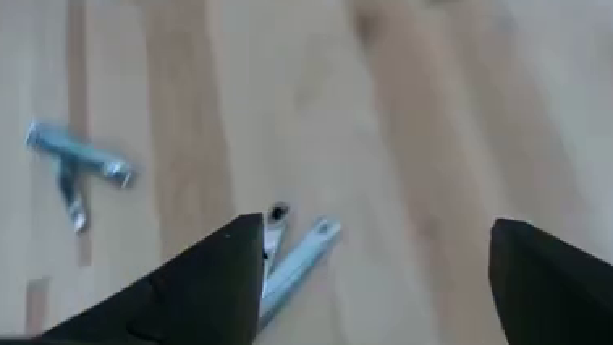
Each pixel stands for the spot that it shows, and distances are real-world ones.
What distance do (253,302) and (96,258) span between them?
0.791 feet

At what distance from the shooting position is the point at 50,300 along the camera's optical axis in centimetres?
31.0

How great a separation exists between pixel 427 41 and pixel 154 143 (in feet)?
0.568

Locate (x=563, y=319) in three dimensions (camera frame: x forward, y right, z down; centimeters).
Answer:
(7.7, 3.8, 2.2)

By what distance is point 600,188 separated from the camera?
0.238 metres

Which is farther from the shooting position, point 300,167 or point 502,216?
point 300,167

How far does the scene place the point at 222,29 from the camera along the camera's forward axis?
33.7 centimetres

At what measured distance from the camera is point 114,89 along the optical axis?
34.9 cm

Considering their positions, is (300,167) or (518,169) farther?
(300,167)

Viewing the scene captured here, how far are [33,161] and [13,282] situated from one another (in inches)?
3.06

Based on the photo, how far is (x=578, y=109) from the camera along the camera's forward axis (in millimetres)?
252

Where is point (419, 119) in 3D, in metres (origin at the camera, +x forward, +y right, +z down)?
(0.276, 0.060, -0.028)

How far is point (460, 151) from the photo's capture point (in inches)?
10.37

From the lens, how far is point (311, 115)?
0.296 m

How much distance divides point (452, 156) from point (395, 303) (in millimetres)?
78

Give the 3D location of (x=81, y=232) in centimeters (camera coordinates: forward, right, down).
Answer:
(31.9, -13.3, 3.5)

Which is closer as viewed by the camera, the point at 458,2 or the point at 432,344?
the point at 432,344

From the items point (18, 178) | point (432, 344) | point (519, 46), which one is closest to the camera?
point (432, 344)

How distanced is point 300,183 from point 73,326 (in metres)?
0.223

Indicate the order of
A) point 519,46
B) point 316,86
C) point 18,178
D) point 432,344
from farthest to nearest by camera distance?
point 18,178
point 316,86
point 519,46
point 432,344

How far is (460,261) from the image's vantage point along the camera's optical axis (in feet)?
0.811

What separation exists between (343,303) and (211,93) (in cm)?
15.0

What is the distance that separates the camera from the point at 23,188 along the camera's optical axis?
1.130 ft
